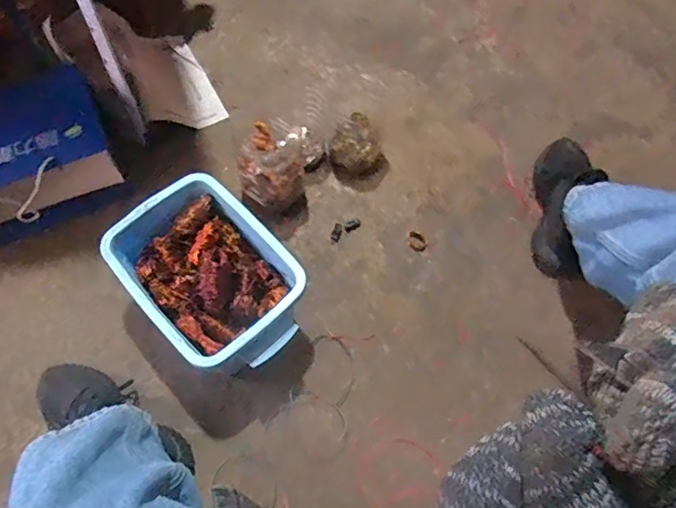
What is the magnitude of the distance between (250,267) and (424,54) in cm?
62.3

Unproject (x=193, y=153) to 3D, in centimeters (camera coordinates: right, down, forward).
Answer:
(-27.2, -18.9, 97.3)

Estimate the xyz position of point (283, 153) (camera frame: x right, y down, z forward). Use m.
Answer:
(-0.088, -0.160, 0.832)

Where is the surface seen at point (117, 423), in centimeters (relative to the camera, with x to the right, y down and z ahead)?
(-24.2, 18.6, 56.5)

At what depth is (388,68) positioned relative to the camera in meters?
1.070

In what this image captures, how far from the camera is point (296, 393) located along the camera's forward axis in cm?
80.0

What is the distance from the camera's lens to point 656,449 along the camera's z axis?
5.24 inches

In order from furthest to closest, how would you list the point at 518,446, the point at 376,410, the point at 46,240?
the point at 46,240
the point at 376,410
the point at 518,446

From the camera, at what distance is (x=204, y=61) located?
3.409 feet

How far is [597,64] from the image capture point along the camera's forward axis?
1.024 m

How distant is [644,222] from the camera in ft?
2.006

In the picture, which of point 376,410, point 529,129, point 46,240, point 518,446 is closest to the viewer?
point 518,446

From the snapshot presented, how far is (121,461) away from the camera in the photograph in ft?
1.694

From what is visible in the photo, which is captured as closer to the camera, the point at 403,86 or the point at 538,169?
the point at 538,169

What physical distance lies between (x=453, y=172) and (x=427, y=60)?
276 millimetres

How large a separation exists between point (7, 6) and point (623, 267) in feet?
3.250

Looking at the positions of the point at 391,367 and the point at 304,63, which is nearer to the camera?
the point at 391,367

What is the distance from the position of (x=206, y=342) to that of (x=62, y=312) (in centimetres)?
29.1

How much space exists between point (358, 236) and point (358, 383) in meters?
0.254

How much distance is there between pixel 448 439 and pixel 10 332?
27.81 inches

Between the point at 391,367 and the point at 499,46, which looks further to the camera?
the point at 499,46

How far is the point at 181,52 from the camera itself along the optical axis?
1044 millimetres

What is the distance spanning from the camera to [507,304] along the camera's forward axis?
843mm
